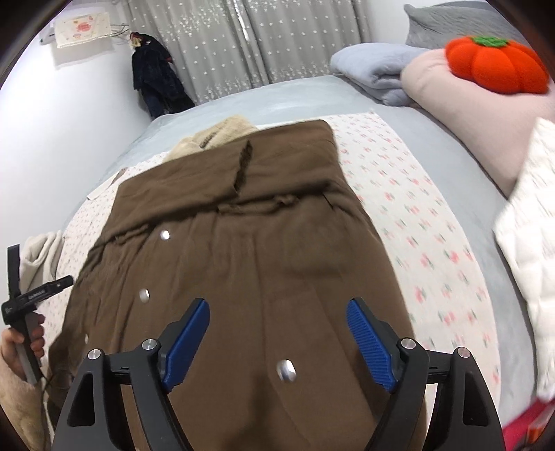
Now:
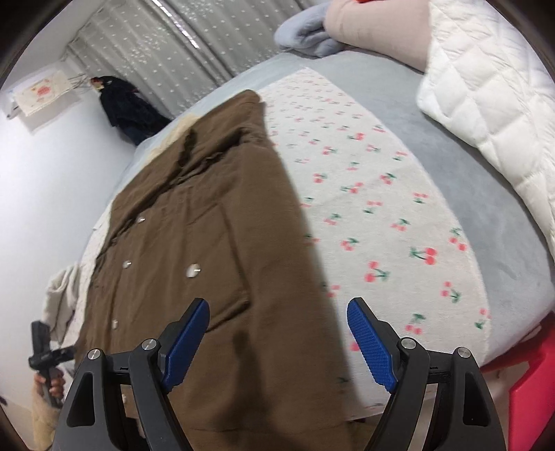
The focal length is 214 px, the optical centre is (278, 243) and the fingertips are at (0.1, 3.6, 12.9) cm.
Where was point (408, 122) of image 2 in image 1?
[484, 248]
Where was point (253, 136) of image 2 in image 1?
[344, 198]
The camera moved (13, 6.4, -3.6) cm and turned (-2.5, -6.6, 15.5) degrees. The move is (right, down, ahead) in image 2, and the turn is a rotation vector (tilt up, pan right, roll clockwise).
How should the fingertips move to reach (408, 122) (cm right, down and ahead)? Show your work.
In image 1: (484, 248)
Lens distortion: too large to triangulate
Depth by eye ≈ 18.4 cm
Right of the camera ≈ 14.9 cm
Down from the camera ≈ -14.0 cm
From the fingertips = (right, down, depth) − fingertips = (14.9, -14.0, 18.4) − (0.1, 3.6, 12.9) = (14.8, -17.6, 5.5) cm
Between the fingers? no
